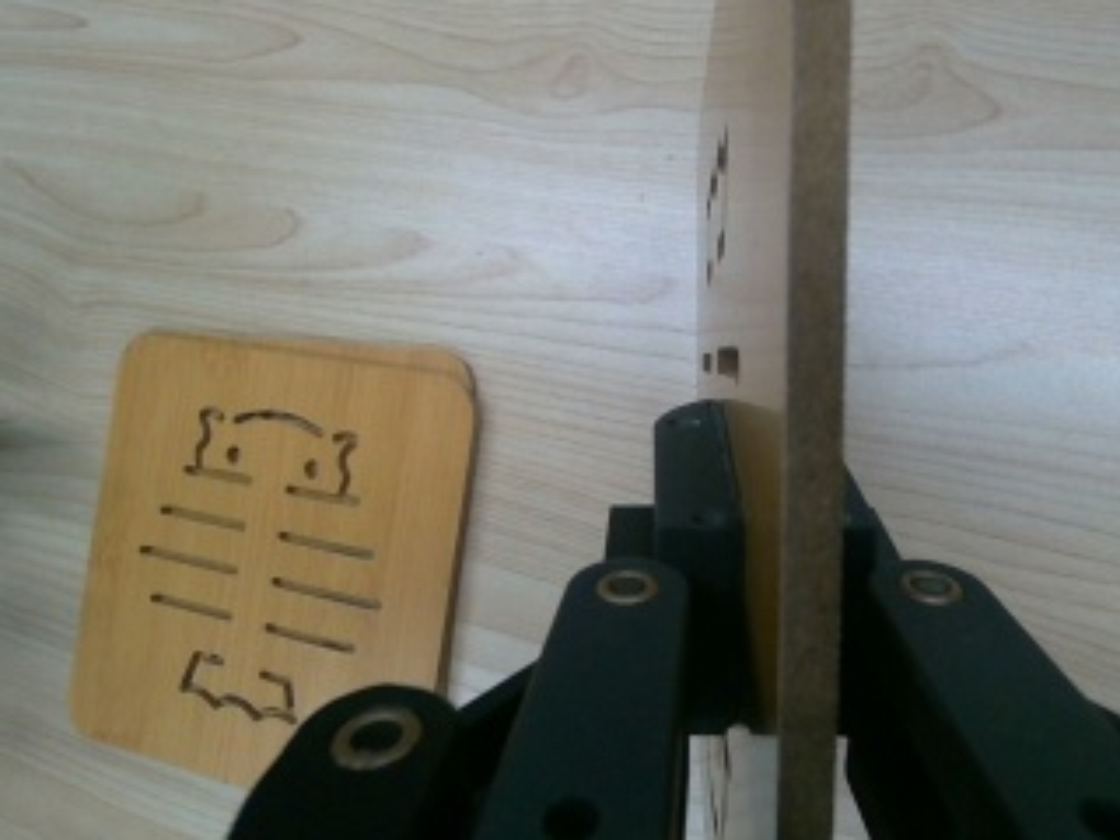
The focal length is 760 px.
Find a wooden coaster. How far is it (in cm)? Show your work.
Location: (288, 488)
Edges: (244, 783), (304, 339)
Span in the image = √((304 - 244)² + (783 - 339)²) = 448 px
True span ≈ 14.4 cm
Distance from the camera = focal length × true span / span in the image = 760 × 14.4 / 448 = 24.4 cm
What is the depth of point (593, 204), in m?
0.231
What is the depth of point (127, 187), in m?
0.278
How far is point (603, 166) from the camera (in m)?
0.230
